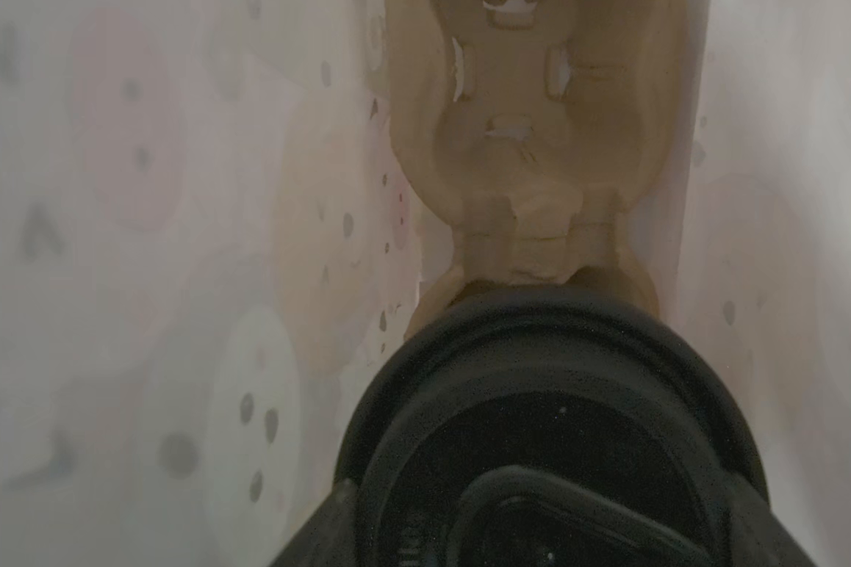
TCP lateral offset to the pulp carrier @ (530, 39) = Right by 1.1 cm.
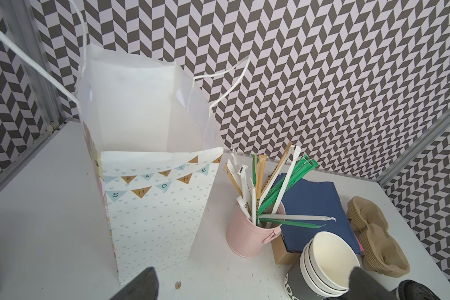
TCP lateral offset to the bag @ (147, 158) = Left by 8.6 cm.
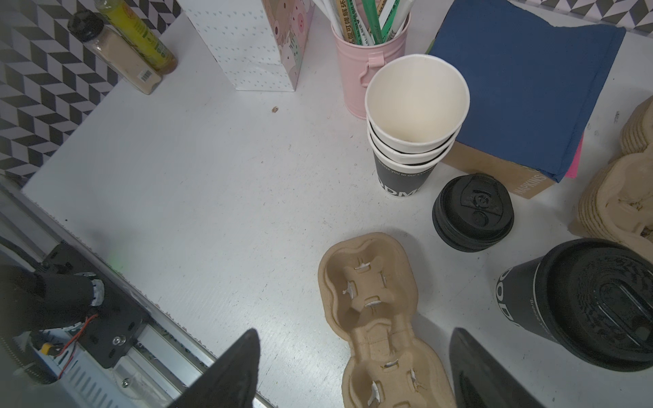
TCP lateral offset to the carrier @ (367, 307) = Right by 2.9 cm.
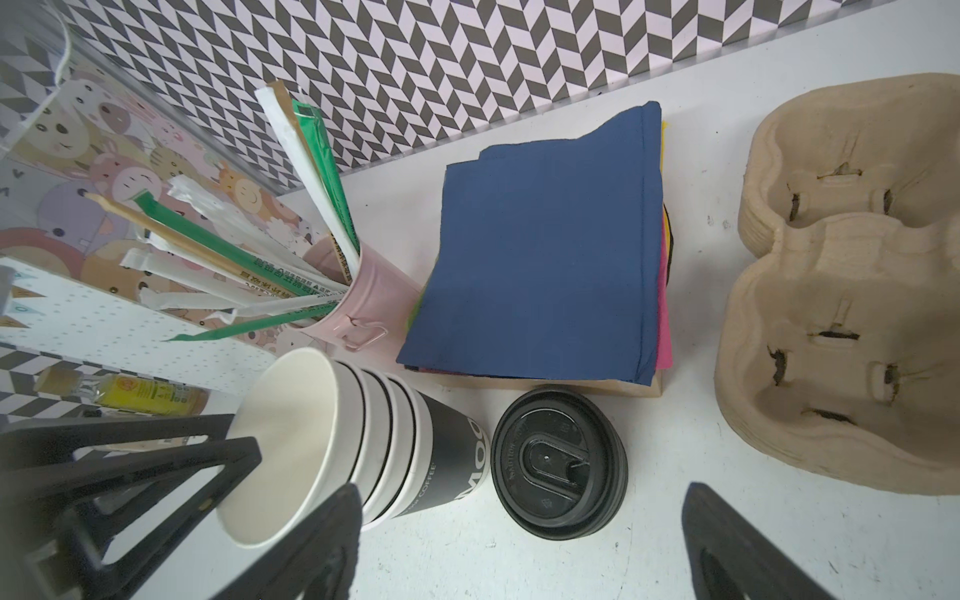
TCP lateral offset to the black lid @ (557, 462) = Right by 3.4 cm.
